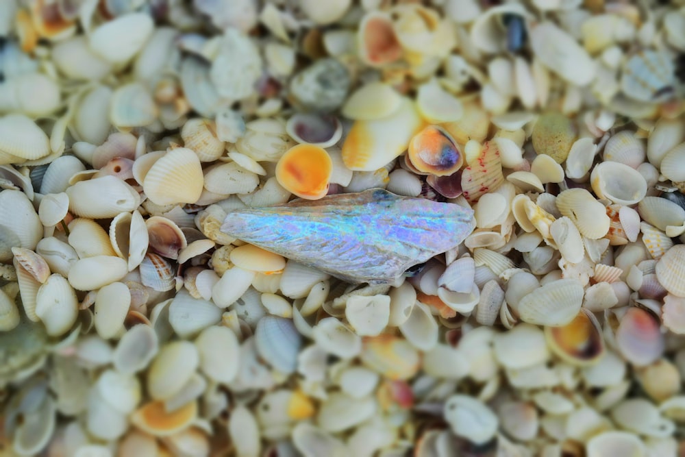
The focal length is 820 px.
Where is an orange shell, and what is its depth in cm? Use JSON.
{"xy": [164, 418], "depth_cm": 15.5}
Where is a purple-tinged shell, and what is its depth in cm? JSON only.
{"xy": [355, 231], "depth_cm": 16.8}
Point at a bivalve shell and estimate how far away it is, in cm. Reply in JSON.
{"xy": [552, 303], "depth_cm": 16.4}
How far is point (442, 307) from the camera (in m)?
0.17
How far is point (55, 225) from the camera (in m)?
0.17
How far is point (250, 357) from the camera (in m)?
0.16
